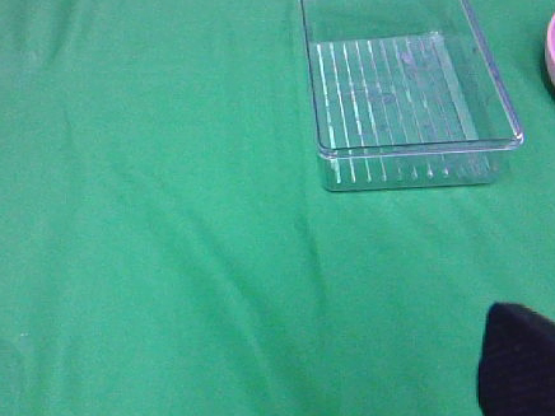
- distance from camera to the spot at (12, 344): 39 centimetres.
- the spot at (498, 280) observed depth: 41 centimetres.
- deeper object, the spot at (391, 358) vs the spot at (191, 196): The spot at (191, 196).
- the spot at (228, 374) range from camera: 38 centimetres.
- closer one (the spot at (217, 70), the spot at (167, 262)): The spot at (167, 262).
